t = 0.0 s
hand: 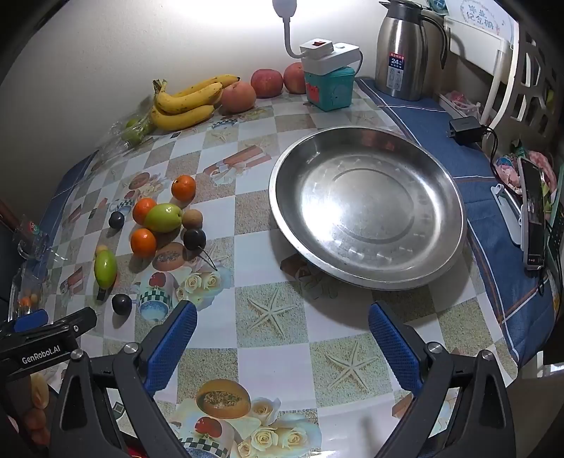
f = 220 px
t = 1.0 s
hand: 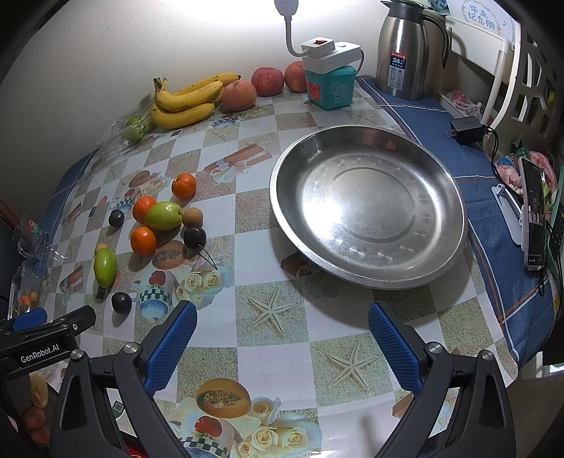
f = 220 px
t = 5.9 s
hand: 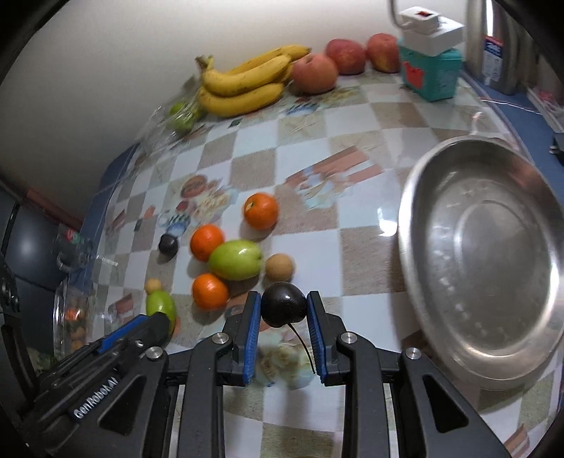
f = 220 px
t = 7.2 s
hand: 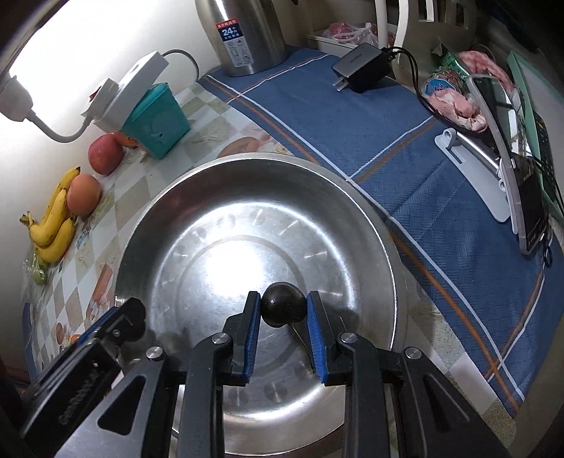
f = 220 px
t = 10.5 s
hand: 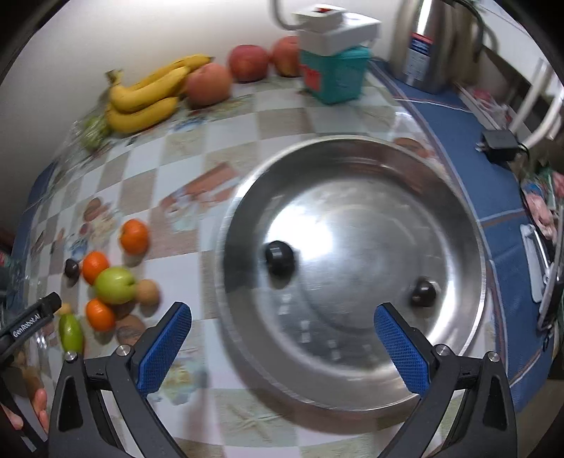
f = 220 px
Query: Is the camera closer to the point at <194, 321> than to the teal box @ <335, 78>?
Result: yes
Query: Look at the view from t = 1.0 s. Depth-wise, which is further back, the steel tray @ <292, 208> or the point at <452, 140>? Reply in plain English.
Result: That would be the point at <452, 140>.
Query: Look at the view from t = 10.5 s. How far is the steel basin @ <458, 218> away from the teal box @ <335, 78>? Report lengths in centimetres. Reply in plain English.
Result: ~21.5 centimeters
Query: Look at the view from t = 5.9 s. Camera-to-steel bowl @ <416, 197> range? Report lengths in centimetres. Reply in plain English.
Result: Roughly 14.8 centimeters from the viewpoint.
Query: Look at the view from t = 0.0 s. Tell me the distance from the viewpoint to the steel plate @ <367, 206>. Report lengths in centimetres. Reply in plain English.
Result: The depth is 23.9 centimeters.
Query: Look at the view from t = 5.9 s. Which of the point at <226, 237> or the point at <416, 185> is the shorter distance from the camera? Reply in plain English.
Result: The point at <416, 185> is closer.
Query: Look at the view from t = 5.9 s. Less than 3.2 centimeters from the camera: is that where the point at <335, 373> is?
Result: no
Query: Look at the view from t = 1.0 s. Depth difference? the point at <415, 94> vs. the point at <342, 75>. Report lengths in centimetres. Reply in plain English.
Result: by 7.3 centimeters
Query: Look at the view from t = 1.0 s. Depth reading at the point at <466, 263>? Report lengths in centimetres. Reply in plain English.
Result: Approximately 18.4 centimeters.
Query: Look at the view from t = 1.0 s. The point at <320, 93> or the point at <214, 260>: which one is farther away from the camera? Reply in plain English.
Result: The point at <320, 93> is deeper.
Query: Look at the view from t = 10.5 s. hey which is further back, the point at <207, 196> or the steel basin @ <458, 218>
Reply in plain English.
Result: Farther: the point at <207, 196>
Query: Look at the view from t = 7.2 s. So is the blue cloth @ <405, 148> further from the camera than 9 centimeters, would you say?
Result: yes
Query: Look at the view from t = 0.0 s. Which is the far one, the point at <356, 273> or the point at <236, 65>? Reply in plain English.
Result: The point at <236, 65> sits farther back.
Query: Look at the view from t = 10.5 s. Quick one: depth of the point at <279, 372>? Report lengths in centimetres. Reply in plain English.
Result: The point at <279, 372> sits about 12.8 centimeters away.
